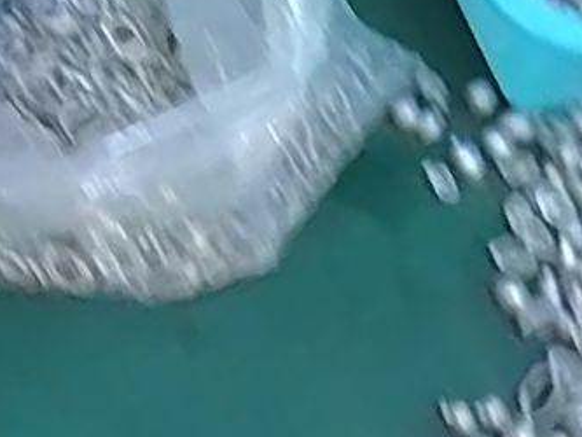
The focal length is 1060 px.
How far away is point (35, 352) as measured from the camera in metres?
0.317

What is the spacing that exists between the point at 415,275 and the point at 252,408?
0.218 feet

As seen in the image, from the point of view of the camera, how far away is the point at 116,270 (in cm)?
31.7

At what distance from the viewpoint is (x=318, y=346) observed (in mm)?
322

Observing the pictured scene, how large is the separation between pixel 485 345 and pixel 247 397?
72mm

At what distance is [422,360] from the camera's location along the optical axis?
32.0cm

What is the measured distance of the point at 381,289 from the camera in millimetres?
333

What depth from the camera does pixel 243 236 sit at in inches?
12.53

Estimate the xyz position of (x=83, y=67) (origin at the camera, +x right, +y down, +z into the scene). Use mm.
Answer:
(-67, -48, 333)

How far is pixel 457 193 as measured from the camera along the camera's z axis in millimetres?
350

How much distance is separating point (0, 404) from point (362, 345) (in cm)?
10.8

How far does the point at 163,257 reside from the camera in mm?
316

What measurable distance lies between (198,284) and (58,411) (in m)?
0.056

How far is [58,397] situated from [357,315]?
0.304 ft

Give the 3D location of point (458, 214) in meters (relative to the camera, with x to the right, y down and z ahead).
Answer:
(0.053, -0.002, 0.347)

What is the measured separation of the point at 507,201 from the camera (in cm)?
34.9

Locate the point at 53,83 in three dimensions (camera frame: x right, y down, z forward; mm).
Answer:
(-74, -42, 325)

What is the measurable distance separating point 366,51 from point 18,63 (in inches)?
4.62
